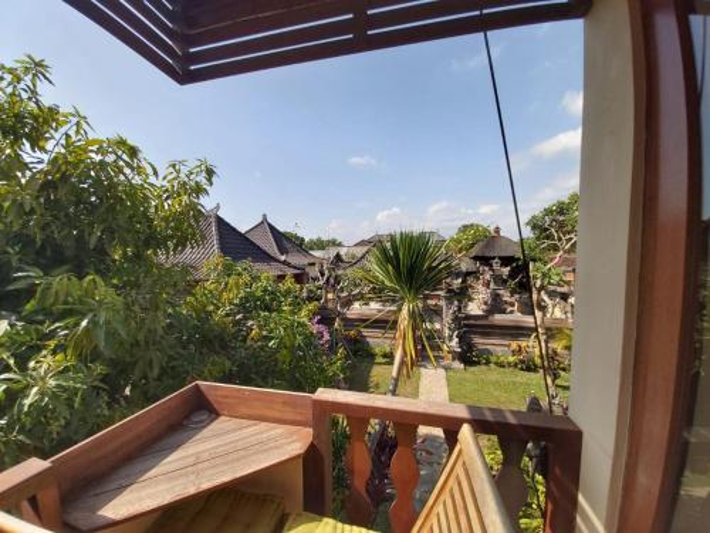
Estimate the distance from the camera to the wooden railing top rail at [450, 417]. 1.53 meters
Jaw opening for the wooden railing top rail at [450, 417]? 0.09 meters
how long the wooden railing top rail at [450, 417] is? 1.06 meters
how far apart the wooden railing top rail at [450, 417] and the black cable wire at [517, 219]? 0.95 meters
